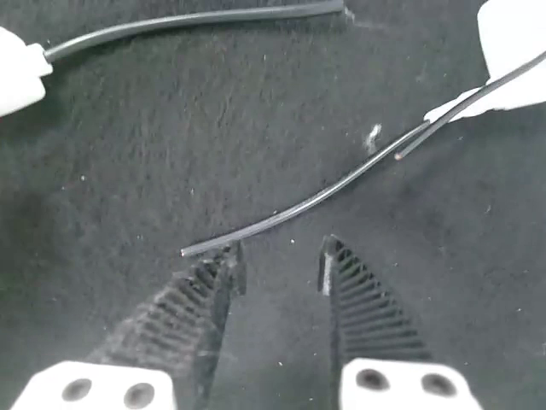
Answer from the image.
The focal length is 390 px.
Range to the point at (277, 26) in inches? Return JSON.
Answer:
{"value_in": 7}
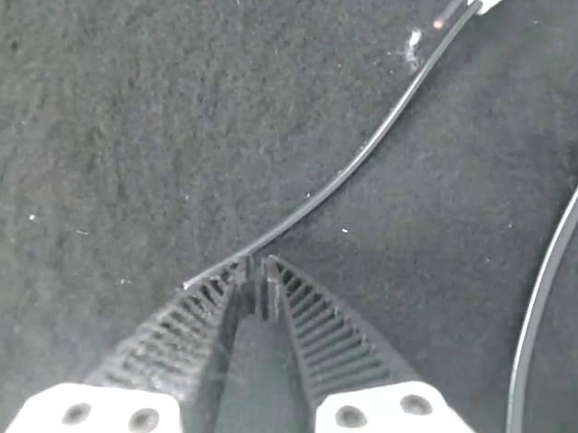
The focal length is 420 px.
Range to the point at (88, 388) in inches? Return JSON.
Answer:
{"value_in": 3}
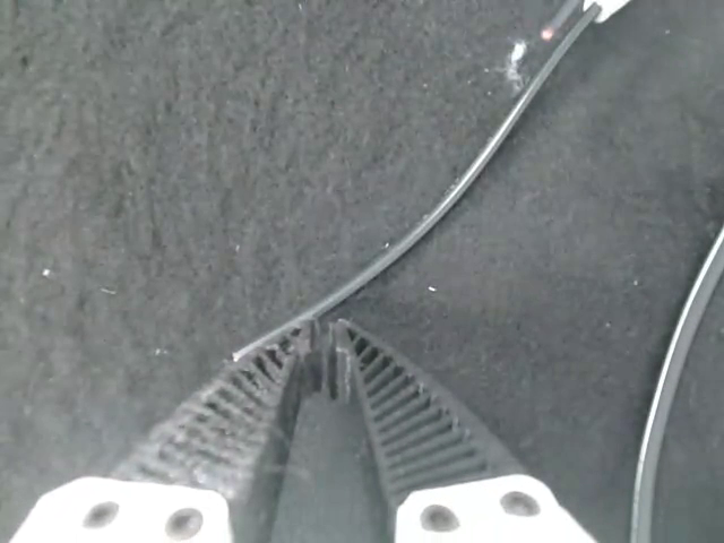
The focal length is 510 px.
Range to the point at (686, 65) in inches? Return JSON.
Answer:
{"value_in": 6}
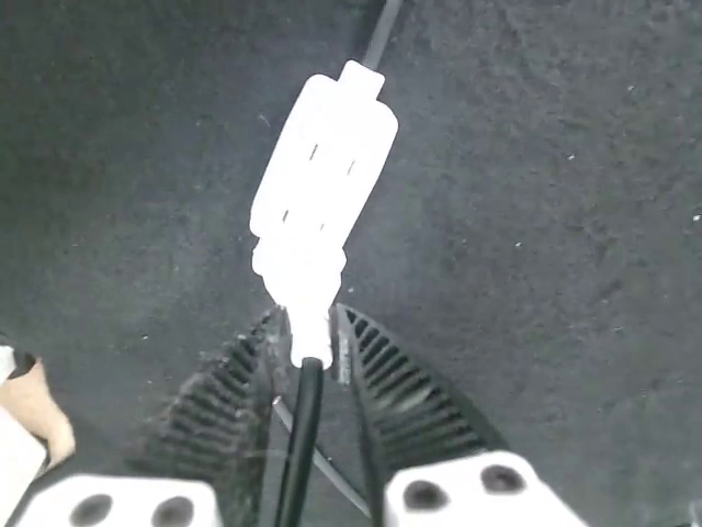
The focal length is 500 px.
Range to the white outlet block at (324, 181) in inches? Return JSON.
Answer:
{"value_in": 6}
